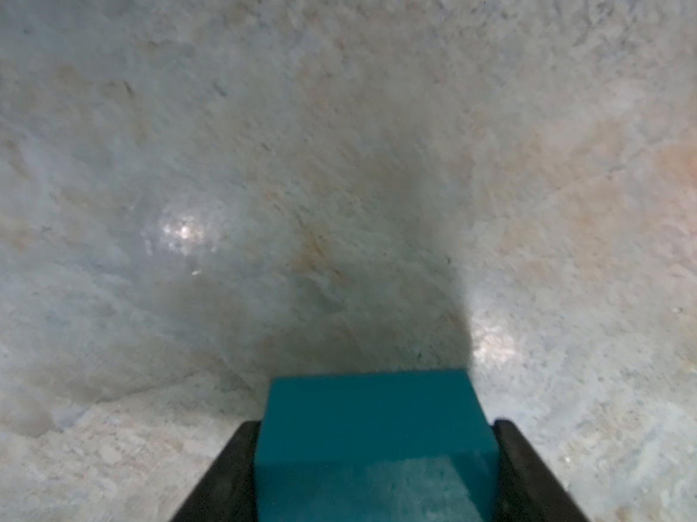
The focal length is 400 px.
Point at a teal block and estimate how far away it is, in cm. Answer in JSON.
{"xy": [376, 456], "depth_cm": 7.7}
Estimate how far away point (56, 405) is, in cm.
9.8
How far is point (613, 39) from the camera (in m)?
0.082
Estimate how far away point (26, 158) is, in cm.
8.1
